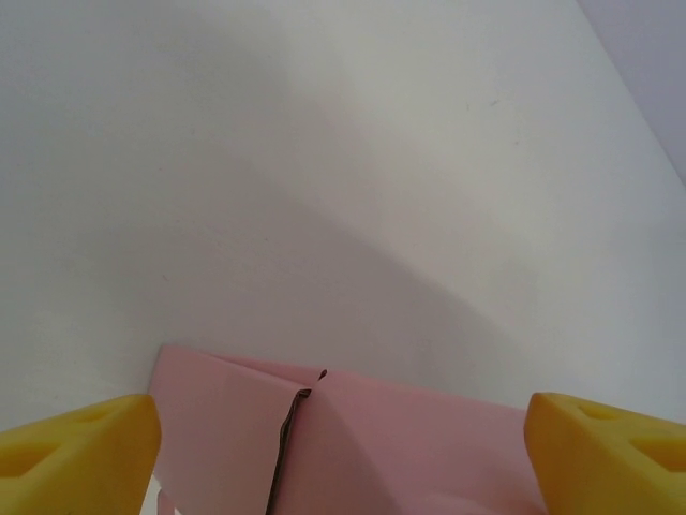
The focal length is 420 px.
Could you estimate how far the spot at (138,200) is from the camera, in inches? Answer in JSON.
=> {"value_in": 6.6}
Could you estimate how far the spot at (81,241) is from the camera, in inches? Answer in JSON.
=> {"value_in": 6.0}
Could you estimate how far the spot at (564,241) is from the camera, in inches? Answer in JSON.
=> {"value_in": 15.1}
